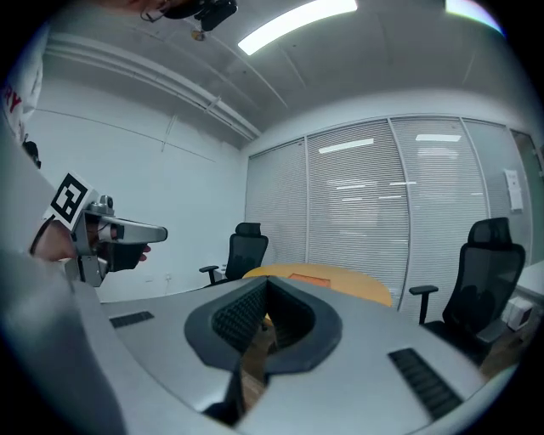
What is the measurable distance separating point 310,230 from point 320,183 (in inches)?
23.02

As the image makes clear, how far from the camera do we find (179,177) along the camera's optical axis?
60.69 inches

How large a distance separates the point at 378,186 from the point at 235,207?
6.955ft

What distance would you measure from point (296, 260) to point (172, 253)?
166.0 centimetres

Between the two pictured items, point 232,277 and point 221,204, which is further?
point 221,204

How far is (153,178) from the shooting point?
1.27m

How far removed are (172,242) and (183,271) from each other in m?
0.45

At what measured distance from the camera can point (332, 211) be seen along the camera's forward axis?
135.9 centimetres

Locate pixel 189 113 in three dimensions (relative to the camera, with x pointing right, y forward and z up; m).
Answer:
(-1.321, 1.548, 1.648)

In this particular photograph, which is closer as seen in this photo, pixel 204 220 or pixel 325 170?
pixel 325 170

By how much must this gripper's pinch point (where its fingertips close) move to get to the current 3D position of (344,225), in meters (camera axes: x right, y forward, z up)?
(0.792, 1.164, -0.061)

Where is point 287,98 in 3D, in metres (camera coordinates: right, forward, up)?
(0.295, 1.858, 2.135)

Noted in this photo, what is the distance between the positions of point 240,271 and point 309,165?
156.6cm

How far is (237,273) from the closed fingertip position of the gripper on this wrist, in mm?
1486

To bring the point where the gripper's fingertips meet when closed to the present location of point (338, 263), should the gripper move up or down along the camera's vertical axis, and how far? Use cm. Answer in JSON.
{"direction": "down", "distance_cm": 48.1}

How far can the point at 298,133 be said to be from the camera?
5.552 feet

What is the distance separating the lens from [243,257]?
146.3 centimetres

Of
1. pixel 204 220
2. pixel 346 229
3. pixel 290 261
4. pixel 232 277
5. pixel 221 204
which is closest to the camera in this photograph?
pixel 346 229

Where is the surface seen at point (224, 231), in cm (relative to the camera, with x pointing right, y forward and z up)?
(-79.2, 209.6, -28.1)

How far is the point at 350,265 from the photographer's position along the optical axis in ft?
3.89

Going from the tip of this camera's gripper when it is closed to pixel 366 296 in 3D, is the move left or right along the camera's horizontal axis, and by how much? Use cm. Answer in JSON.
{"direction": "right", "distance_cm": 55.2}

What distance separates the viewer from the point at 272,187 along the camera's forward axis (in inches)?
74.59

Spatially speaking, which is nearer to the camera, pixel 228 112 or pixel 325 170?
pixel 325 170

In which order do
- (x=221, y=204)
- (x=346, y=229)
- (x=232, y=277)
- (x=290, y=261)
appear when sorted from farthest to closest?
1. (x=221, y=204)
2. (x=290, y=261)
3. (x=232, y=277)
4. (x=346, y=229)

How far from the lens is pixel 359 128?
1.21 m

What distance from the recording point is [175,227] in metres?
1.50

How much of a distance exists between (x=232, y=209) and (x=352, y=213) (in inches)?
72.10
